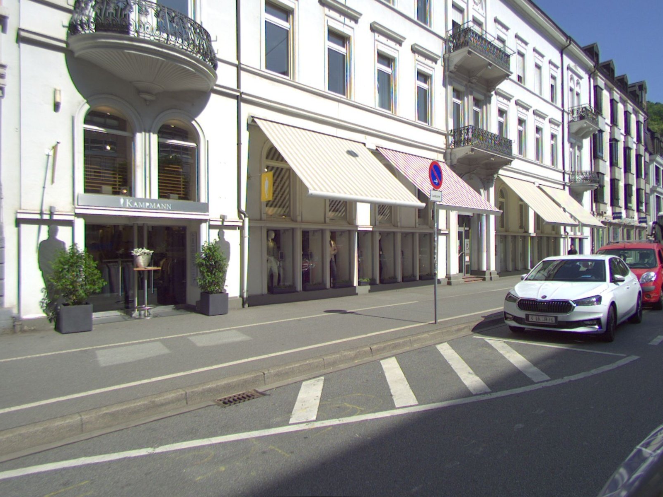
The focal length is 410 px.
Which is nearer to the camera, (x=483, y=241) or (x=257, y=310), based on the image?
(x=257, y=310)

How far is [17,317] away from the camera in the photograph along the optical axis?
7.40 meters

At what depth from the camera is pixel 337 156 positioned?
1177cm

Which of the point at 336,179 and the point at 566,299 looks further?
the point at 336,179

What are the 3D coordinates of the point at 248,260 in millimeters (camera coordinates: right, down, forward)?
(-2235, 305, 10894)

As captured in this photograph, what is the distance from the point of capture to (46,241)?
25.7ft

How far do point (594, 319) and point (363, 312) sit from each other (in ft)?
15.1

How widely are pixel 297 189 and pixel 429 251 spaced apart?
7.46 m

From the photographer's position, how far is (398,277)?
15.2 meters

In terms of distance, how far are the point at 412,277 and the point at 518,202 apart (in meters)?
10.1

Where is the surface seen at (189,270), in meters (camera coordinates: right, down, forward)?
(-3.74, 0.55, 10.74)

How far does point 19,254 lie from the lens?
25.0 ft

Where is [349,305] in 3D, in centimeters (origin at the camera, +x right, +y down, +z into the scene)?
(49, 149, 1130)

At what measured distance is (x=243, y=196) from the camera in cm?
1093

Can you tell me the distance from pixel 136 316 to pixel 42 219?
2820 mm

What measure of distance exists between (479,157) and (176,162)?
13443 mm

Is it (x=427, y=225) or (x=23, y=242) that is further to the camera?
(x=427, y=225)

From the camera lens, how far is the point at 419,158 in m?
15.7

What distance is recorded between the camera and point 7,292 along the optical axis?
7503mm

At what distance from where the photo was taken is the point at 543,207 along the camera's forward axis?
2012cm

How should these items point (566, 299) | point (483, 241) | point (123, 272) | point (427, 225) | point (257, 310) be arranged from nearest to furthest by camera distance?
1. point (566, 299)
2. point (257, 310)
3. point (123, 272)
4. point (427, 225)
5. point (483, 241)

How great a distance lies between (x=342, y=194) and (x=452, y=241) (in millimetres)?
9199

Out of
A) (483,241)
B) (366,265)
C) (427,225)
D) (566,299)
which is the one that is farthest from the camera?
(483,241)
